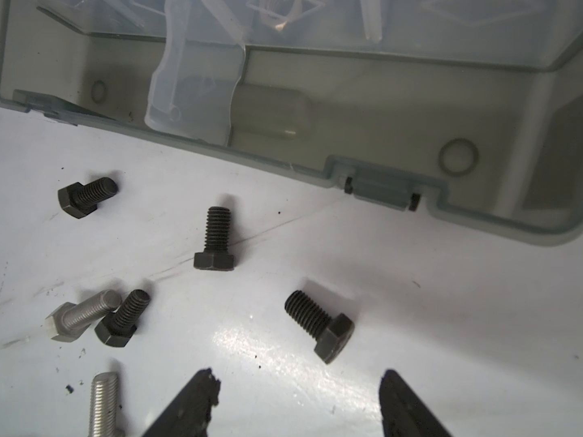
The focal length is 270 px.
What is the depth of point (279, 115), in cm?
15.0
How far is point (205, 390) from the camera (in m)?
0.088
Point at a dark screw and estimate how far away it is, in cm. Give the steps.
Location: (332, 331)
Endpoints: (291, 294), (343, 346)
Span in the image = sqrt((343 - 291)^2 + (346 - 294)^2) = 74 px
Physical span: about 3.5 cm
Depth = focal length * physical span / span in the image = 270 * 3.5 / 74 = 12.8 cm
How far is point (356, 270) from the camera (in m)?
0.140
